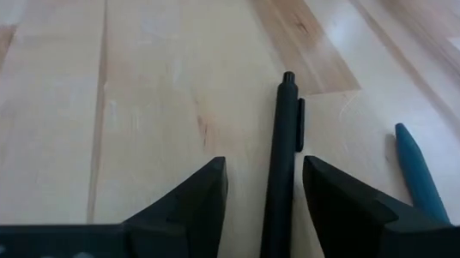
**Question:** Tell me how to nudge the arm so it's aiming right at the dark stick at (275, 237).
**Answer:** right 3 millimeters, down 12 millimeters

